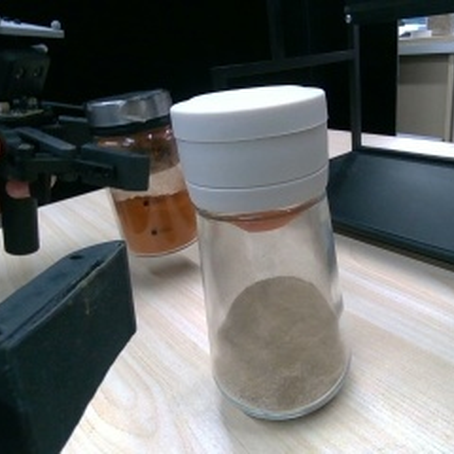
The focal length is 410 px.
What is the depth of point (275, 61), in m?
0.419
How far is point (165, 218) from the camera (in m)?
0.297
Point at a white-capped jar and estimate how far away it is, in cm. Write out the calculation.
Pixel: (271, 235)
Edge pixels: (201, 259), (333, 247)
Size in pixels = √((333 - 201)² + (259 - 247)²) = 133 px
Actual size ≈ 5.4 cm
Distance from the camera = focal length · actual size / size in pixels = 410 · 5.4 / 133 = 16.6 cm
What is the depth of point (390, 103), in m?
1.580
